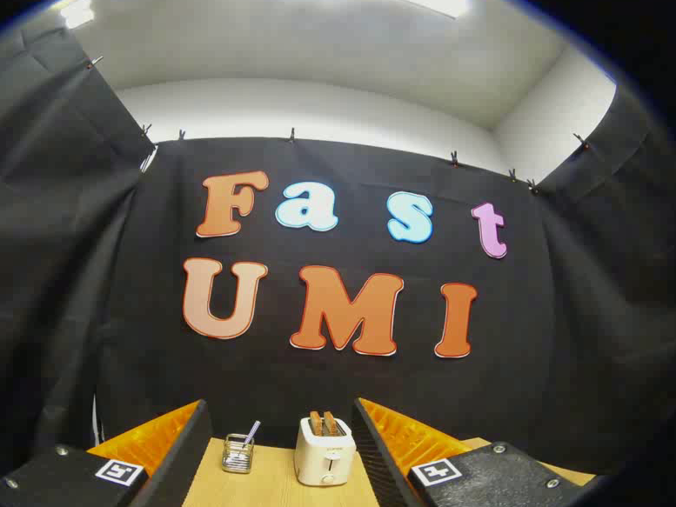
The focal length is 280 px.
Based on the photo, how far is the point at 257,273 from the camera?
2.919 feet

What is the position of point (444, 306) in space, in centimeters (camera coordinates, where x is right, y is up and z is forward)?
(38.0, -20.1, 94.2)

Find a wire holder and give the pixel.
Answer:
[237, 454]

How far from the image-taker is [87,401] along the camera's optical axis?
50.9 cm

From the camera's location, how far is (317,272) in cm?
91.2

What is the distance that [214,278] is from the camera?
2.850ft

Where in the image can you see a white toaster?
(324, 463)

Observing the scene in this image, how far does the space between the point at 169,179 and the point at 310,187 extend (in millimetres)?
595

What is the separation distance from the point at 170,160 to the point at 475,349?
5.040 feet

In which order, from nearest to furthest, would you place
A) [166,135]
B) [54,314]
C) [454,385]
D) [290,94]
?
[54,314]
[454,385]
[166,135]
[290,94]

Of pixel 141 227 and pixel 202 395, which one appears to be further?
pixel 141 227

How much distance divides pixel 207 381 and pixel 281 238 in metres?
0.598

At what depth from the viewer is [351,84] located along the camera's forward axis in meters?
2.348

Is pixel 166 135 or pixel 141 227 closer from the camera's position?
pixel 141 227

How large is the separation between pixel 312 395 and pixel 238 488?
1.365 feet

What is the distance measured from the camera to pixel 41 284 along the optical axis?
1.486ft

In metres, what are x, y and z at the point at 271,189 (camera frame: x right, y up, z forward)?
(-0.251, 0.293, 1.067)

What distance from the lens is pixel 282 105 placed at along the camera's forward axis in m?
2.051

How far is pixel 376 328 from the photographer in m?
0.864
